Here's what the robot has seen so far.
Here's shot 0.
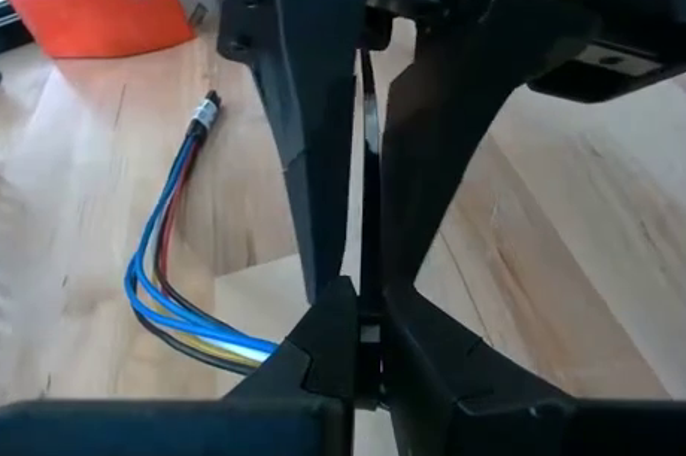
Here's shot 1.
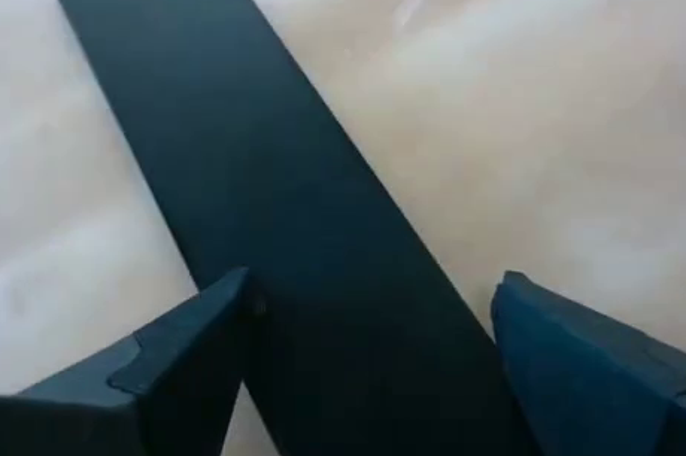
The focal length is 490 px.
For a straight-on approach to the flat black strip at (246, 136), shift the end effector 29 millimetres left and 33 millimetres up.
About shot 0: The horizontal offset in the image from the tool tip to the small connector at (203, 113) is 79 millimetres left.
